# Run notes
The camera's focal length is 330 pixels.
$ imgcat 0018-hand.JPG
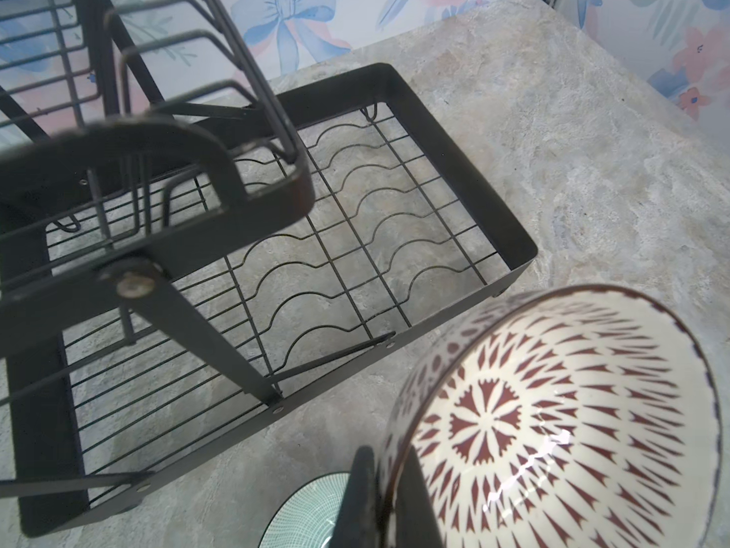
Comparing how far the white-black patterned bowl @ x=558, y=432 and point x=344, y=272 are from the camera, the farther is point x=344, y=272.
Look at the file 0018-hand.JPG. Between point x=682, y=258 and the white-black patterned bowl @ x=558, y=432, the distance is 38.0 cm.
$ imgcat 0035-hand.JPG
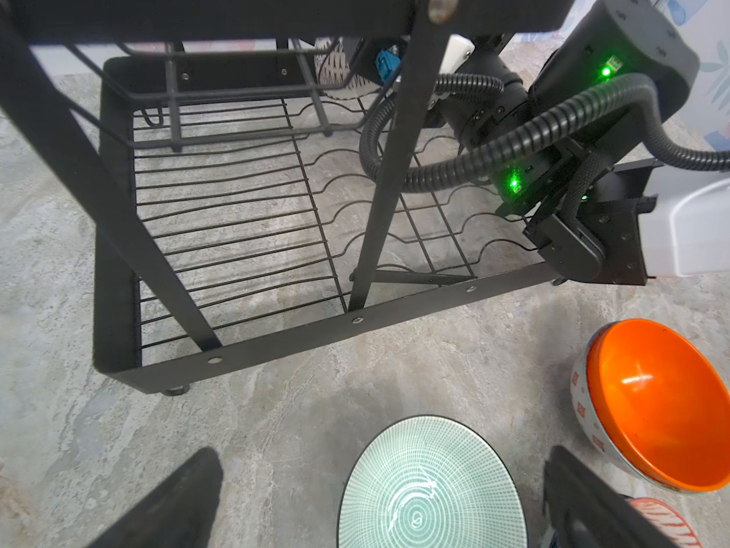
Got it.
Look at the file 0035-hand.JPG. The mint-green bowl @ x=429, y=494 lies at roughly 23.5 cm from the camera.
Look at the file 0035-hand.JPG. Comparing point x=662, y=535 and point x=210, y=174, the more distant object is point x=210, y=174.
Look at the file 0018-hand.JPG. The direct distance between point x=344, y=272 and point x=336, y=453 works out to 16.2 cm.
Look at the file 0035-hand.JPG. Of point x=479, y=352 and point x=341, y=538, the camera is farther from point x=479, y=352.
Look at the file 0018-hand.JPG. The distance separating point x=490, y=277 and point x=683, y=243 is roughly 24.7 cm.
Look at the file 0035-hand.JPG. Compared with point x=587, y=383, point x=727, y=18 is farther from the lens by 26.2 cm.
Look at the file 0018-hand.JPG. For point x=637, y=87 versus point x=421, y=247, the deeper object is point x=637, y=87.
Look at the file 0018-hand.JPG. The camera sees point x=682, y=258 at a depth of 36.9 cm.
